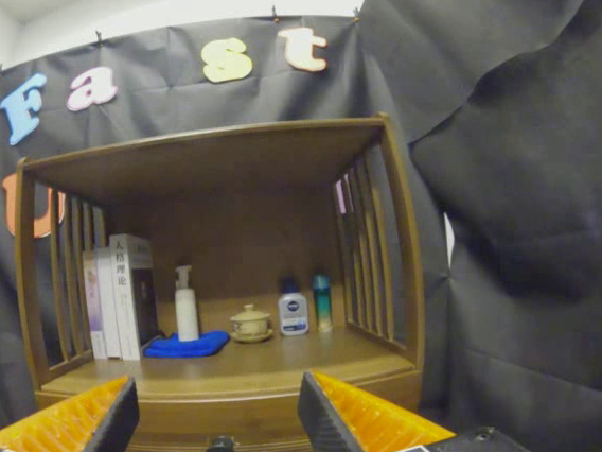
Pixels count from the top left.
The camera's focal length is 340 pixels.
**Question:** depth of the drawer @ [219, 450]
Round it.
**Answer:** 13 inches

**Question:** what depth is pixel [53, 32] at
Round it.
**Answer:** 59 inches

**Question:** Which sits in front relative to the camera, pixel [24, 282] or pixel [121, 370]?
**Answer:** pixel [24, 282]

**Question:** Report the depth difference of pixel [224, 31] with respect to pixel [116, 189]. Round it.
**Answer:** 27 inches

**Question:** distance from camera to pixel [109, 57]? Round it.
**Answer:** 46 inches

**Question:** Between the drawer @ [219, 450] and pixel [24, 282], what's the distance? Round it.
**Answer:** 15 inches

**Question:** From this vantage point, how far off is pixel [216, 370]? Round it.
**Answer:** 19 inches

